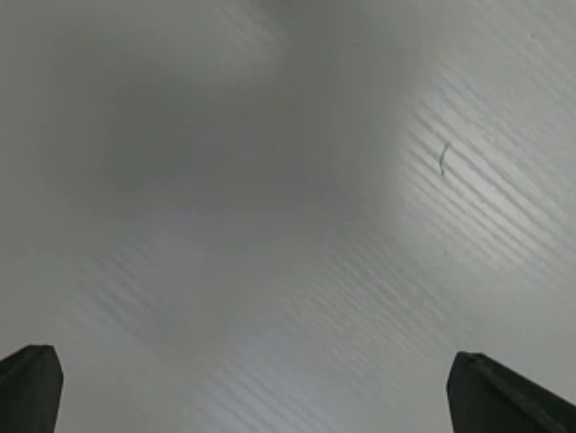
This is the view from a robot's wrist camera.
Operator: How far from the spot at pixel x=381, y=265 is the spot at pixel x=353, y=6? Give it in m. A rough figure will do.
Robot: Around 0.09 m, point to point.
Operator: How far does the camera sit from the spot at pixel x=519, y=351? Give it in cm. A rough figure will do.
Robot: Somewhere near 27 cm.
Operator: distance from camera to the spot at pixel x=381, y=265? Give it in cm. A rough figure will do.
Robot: Approximately 26 cm.
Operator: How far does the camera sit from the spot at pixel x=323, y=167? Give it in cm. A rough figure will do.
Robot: That's 25 cm.
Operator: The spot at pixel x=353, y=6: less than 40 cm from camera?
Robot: Yes.
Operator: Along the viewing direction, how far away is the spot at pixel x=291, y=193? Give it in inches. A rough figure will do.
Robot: Approximately 10 in.
